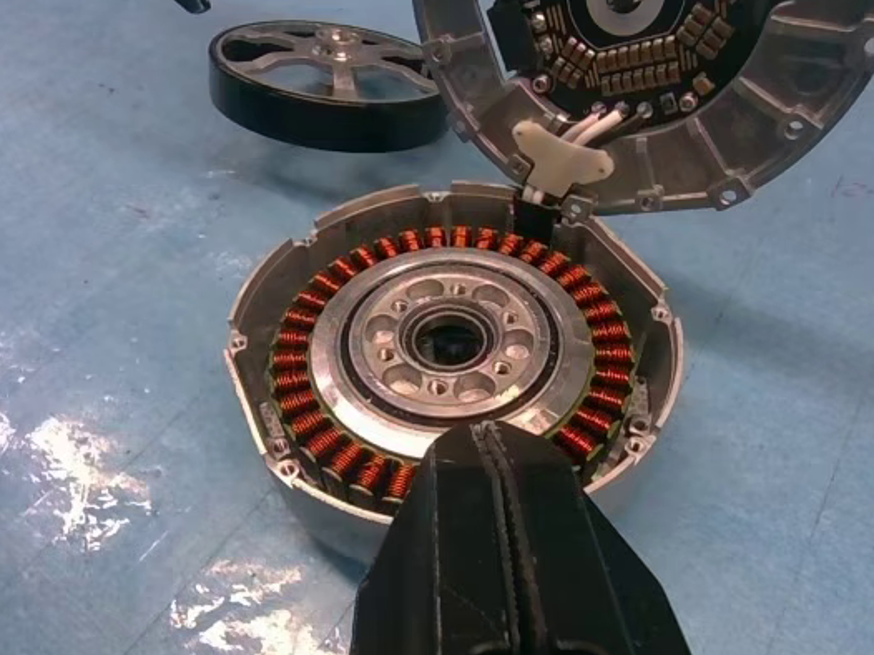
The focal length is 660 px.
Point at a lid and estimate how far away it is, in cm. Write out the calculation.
Position in the image: (716, 75)
Edge pixels: (441, 93), (859, 93)
Size in pixels = 859 - 441 = 418 px
True size ≈ 8.7 cm
Depth = focal length * true size / size in pixels = 660 * 8.7 / 418 = 13.7 cm
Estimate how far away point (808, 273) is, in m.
0.189
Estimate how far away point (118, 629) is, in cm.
14.5
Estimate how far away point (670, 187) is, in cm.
14.5
